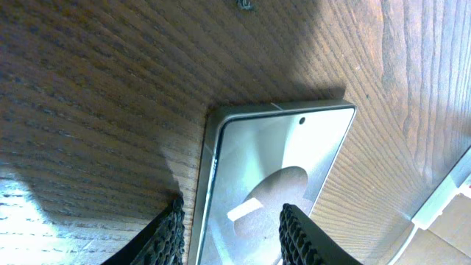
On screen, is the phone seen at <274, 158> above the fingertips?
Yes.
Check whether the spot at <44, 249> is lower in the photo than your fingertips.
Yes.
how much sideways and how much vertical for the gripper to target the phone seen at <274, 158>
The move is 0.017 m to the right and 0.018 m up.
